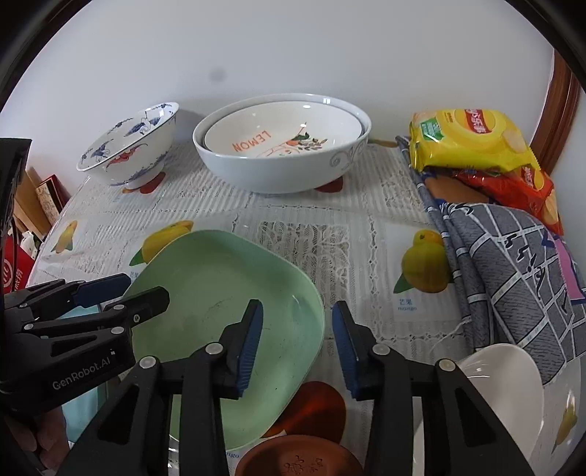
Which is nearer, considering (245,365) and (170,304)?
(245,365)

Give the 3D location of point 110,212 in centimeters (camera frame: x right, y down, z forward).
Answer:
(-26.5, -5.2, 23.4)

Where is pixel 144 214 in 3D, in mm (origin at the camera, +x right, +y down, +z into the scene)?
(-187, -42, 226)

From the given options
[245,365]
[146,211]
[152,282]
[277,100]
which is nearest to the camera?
[245,365]

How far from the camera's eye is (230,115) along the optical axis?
0.827 ft

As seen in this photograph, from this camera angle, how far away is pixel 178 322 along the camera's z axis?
15.2 cm

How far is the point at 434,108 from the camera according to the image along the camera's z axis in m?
0.267

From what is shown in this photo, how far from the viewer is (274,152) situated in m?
0.262

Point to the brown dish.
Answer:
(297, 458)

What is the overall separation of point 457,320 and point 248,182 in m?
0.222

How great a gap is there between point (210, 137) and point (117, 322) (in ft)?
0.718

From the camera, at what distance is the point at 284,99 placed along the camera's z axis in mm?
271

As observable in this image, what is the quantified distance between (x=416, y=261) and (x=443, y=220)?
6.1 cm

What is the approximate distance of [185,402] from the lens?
1.82 inches

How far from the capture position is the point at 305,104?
0.267m

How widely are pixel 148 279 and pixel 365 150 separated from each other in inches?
12.08

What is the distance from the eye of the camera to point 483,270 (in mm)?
129

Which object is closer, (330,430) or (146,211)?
(330,430)
